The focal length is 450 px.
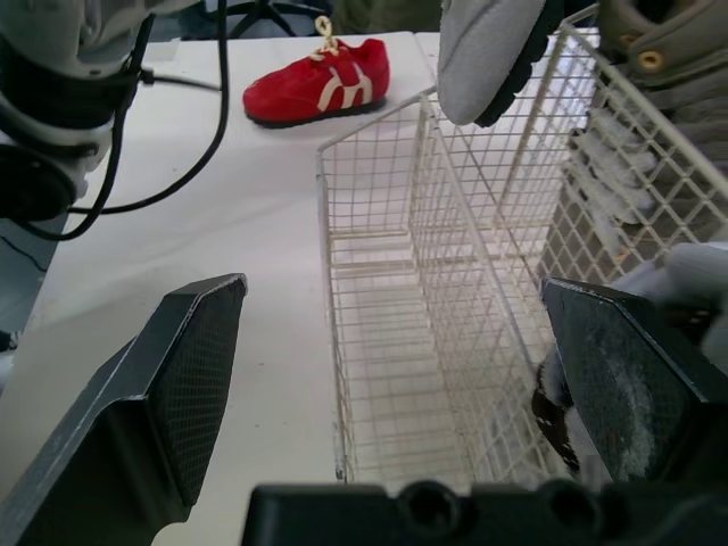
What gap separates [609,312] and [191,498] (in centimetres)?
7.6

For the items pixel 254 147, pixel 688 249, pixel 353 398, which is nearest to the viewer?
pixel 688 249

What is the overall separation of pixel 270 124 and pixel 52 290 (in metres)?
0.25

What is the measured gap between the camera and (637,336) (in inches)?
2.76

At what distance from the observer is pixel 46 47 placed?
0.20 meters

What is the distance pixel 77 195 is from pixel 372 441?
0.23m

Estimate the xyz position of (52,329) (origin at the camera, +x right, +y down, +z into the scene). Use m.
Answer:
(-0.211, 0.035, 0.298)

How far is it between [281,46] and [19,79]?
396 mm

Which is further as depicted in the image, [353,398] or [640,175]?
[353,398]

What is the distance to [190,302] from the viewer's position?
0.246 feet

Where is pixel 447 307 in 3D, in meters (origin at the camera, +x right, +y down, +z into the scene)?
(0.055, 0.020, 0.292)

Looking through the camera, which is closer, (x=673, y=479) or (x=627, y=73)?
(x=673, y=479)

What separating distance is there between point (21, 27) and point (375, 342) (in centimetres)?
23.9

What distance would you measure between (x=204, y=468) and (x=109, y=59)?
0.757ft

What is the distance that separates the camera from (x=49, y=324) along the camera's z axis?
300 millimetres

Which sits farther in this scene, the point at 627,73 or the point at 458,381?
the point at 458,381

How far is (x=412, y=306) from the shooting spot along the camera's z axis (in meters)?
0.30

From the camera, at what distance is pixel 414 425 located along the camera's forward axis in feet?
0.81

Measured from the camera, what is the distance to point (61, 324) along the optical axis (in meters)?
0.30

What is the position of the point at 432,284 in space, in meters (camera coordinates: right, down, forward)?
(0.047, 0.005, 0.307)

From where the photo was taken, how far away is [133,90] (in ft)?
0.83

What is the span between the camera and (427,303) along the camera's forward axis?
11.81 inches

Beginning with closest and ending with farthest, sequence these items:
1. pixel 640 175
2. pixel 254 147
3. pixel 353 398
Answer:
pixel 640 175, pixel 353 398, pixel 254 147
